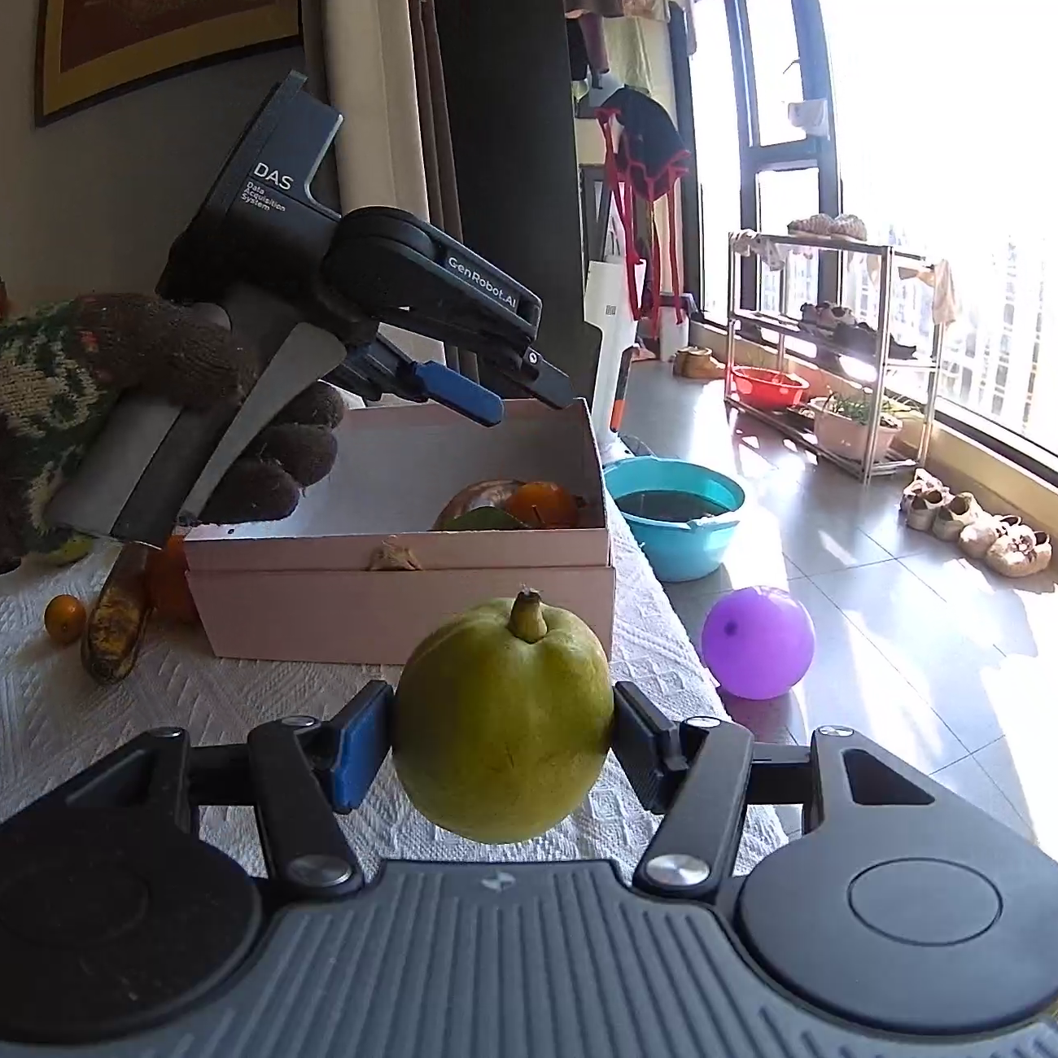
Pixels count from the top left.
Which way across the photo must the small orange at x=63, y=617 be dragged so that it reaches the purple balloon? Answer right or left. right
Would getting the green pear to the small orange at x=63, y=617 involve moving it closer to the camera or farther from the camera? farther
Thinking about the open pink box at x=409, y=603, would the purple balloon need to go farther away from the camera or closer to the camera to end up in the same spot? closer
